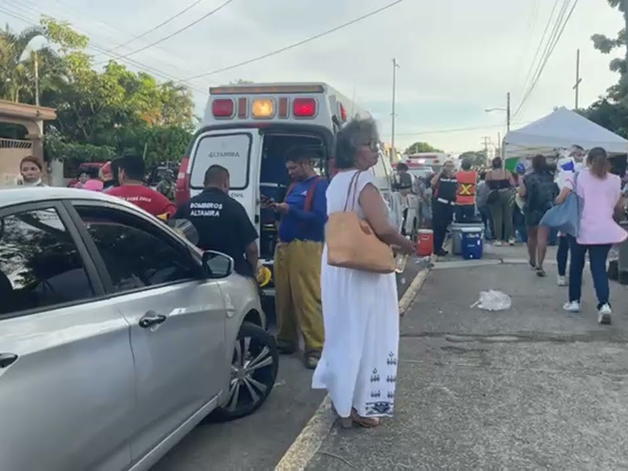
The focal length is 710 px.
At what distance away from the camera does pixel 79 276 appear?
9.72 ft

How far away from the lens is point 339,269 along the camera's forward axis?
4385 mm

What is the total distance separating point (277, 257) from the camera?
5970mm

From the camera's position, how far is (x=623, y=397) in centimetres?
491

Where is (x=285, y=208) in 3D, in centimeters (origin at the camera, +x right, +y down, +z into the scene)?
(-23, -22, 576)

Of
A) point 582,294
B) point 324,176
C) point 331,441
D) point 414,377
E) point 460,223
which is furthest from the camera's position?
point 460,223

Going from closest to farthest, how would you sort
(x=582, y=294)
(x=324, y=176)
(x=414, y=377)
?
1. (x=414, y=377)
2. (x=324, y=176)
3. (x=582, y=294)

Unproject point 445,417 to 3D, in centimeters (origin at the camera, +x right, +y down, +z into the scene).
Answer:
(84, 116, 459)

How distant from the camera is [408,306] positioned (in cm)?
820

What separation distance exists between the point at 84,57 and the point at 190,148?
27.7 meters

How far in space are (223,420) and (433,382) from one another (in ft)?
5.43

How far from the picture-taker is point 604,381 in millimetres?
5269

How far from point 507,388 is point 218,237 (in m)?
2.41

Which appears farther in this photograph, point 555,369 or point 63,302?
point 555,369

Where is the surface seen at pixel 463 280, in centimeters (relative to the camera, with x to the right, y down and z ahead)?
(210, 63, 1010)

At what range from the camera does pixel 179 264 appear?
3.98 m

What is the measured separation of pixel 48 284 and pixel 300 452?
1.89 metres

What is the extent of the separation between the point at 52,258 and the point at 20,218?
222mm

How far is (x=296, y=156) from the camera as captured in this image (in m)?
5.91

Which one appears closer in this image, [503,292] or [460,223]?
[503,292]

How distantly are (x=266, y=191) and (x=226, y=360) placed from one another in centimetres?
460

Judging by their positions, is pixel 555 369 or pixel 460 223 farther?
pixel 460 223

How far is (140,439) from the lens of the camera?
3106mm
